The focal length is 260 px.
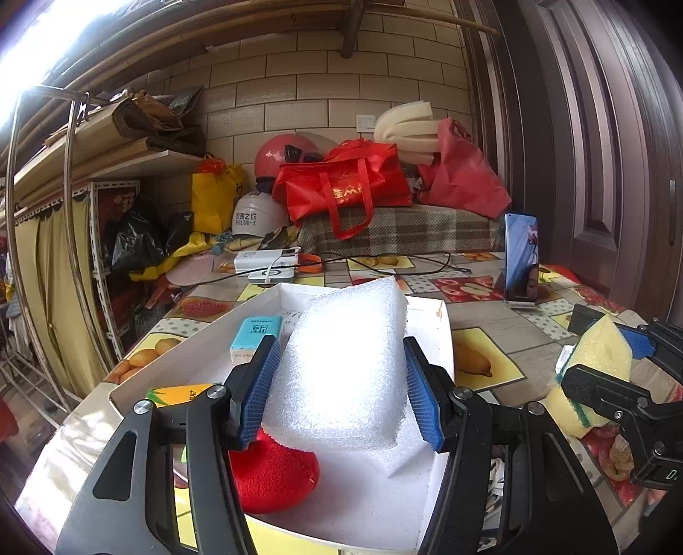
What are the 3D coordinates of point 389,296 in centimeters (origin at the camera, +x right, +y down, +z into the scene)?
(2.5, 0.8, 12.6)

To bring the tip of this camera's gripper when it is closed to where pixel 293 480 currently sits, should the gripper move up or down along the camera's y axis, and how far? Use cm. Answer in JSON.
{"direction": "down", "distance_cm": 6.7}

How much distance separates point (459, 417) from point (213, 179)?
35.44 inches

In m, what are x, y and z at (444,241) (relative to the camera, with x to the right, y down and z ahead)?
(0.333, -0.118, 0.768)

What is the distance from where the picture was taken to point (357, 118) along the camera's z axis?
955 millimetres

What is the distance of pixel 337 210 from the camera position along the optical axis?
28.22 inches

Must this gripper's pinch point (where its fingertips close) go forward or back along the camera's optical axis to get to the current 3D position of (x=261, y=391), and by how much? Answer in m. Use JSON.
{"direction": "back", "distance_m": 0.044}

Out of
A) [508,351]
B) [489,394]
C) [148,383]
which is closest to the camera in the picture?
[148,383]

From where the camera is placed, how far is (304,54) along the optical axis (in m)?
0.841

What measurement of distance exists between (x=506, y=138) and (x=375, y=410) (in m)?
1.062

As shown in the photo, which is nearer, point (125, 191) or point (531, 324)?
point (531, 324)

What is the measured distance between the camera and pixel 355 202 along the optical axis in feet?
2.332

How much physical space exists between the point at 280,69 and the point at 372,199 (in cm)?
78.3

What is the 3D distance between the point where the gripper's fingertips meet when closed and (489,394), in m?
0.184

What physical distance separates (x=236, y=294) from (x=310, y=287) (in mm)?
167

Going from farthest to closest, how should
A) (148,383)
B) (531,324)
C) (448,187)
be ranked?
(448,187) > (531,324) > (148,383)

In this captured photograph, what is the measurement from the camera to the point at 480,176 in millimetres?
695

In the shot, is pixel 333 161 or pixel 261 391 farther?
pixel 333 161

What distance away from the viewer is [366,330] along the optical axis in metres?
0.111

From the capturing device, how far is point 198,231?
834 millimetres

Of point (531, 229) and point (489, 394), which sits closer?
point (489, 394)

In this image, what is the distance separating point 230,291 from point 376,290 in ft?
1.330

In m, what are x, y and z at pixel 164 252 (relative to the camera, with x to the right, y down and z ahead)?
(-0.606, -0.096, 0.774)

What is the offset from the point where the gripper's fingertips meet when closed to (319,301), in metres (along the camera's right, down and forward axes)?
(-0.010, -0.023, 0.013)

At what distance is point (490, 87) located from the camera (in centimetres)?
70.7

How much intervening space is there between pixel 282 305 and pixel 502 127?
993 mm

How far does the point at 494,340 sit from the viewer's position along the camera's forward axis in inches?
11.54
